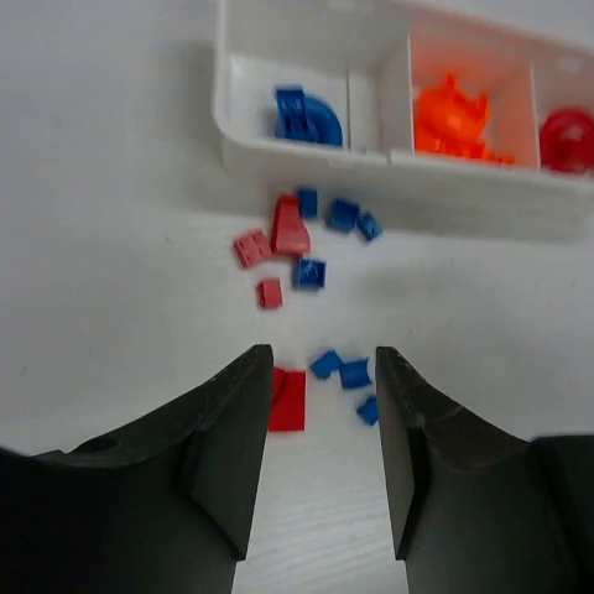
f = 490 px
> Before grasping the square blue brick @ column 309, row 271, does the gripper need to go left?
yes
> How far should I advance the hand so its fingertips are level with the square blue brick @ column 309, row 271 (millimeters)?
Approximately 104 millimeters.
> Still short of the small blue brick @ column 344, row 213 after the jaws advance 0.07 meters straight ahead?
yes
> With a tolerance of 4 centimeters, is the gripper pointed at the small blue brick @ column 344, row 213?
no
